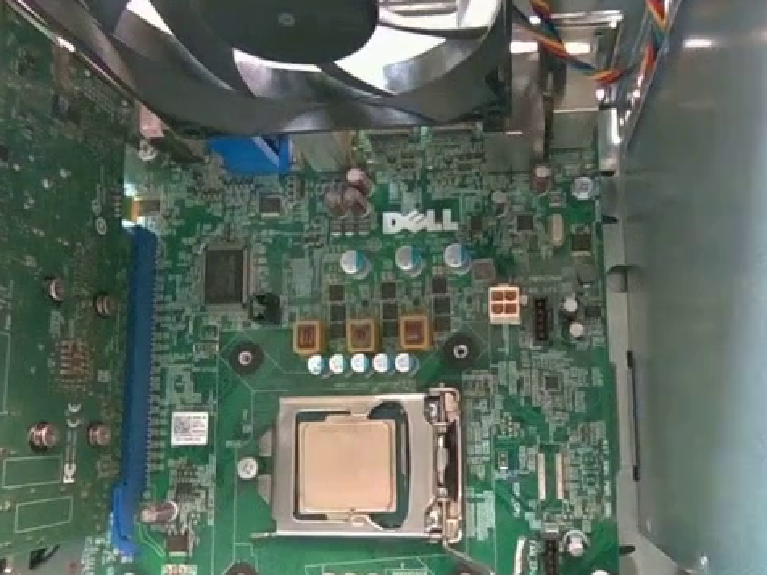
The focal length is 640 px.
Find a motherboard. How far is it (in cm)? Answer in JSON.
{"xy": [352, 364], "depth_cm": 21.0}
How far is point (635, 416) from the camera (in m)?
0.217
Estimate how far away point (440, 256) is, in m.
0.222
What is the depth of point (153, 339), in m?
0.225
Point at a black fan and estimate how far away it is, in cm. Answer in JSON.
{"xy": [248, 50], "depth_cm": 14.0}
